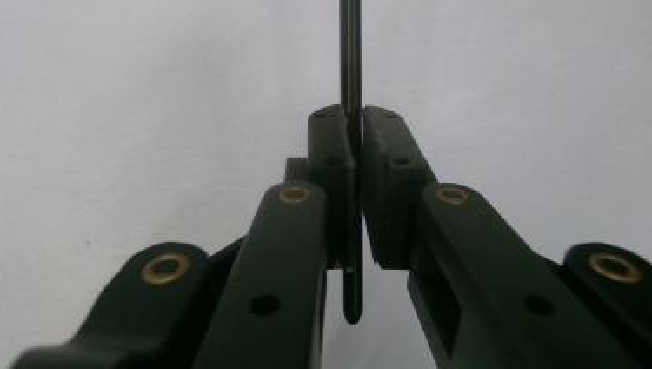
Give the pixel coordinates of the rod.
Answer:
(350,44)

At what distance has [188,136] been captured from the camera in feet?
0.557

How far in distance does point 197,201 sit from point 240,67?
0.066 metres

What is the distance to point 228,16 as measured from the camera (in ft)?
0.605

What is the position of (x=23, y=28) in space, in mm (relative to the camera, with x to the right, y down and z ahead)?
(-149, -77, 184)

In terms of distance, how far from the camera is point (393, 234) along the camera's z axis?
0.296ft

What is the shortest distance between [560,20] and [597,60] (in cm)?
2.6

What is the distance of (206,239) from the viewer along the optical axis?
158 mm

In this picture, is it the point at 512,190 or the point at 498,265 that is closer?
the point at 498,265

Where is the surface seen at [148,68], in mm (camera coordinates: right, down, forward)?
(-84, -55, 178)

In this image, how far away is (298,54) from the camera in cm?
17.9

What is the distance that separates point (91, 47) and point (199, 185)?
91mm

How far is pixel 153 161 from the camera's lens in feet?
0.549

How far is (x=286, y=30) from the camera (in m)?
0.182

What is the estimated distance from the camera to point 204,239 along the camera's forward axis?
158 millimetres

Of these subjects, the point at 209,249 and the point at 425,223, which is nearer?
the point at 425,223

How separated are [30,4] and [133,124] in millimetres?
89

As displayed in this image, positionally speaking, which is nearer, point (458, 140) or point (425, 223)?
point (425, 223)
